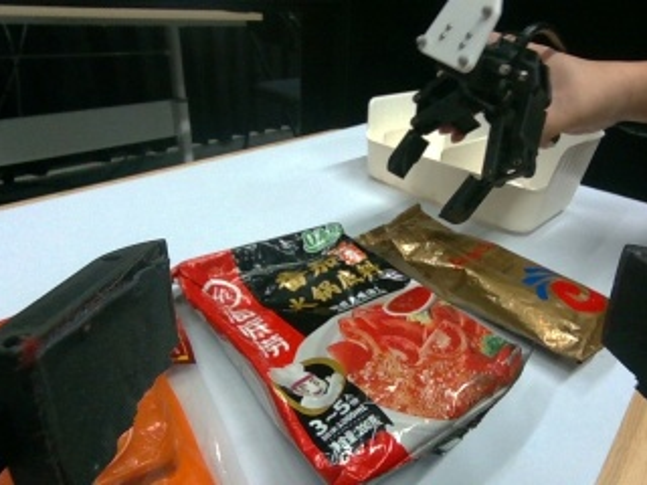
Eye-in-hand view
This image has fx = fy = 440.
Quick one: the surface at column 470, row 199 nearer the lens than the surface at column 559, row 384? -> no
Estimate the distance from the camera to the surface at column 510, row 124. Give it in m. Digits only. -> 0.302
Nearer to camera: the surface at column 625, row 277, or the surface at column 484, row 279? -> surface at column 625, row 277
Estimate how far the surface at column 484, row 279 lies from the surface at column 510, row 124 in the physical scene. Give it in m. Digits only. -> 0.112
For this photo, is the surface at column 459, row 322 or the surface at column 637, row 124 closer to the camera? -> surface at column 459, row 322
